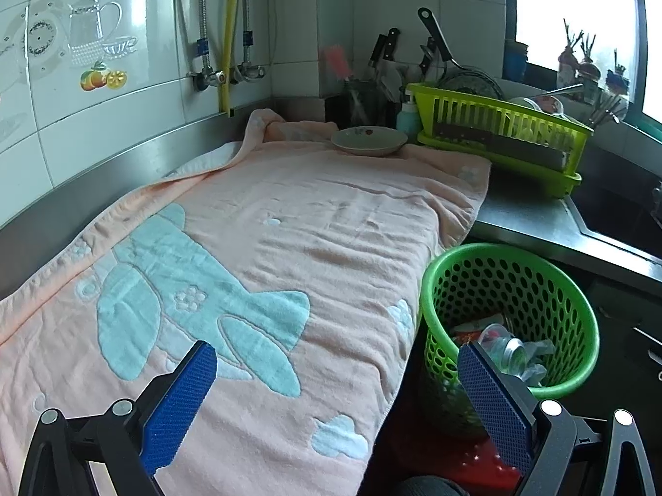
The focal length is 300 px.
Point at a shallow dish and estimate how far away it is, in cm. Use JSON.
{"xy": [369, 140], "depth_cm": 70.5}
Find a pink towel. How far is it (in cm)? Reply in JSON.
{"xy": [262, 247], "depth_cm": 37.2}
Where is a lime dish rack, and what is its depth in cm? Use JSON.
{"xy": [496, 132], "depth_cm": 52.2}
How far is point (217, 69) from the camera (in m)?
0.568
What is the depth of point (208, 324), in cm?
27.1
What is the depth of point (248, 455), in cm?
17.1
